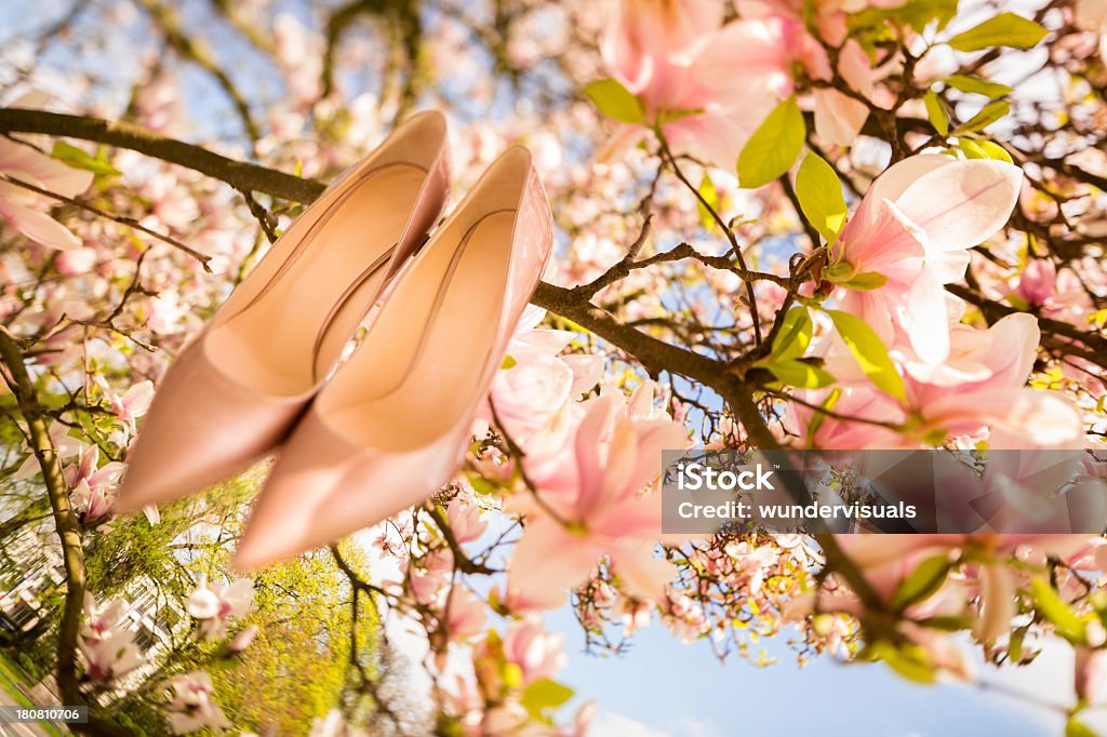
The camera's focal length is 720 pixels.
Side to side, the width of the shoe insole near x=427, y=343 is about 2.4 inches.
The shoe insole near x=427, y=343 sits 14.4 inches from the camera.
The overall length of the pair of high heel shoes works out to 10.0 inches.
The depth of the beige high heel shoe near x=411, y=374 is 13.8 inches.
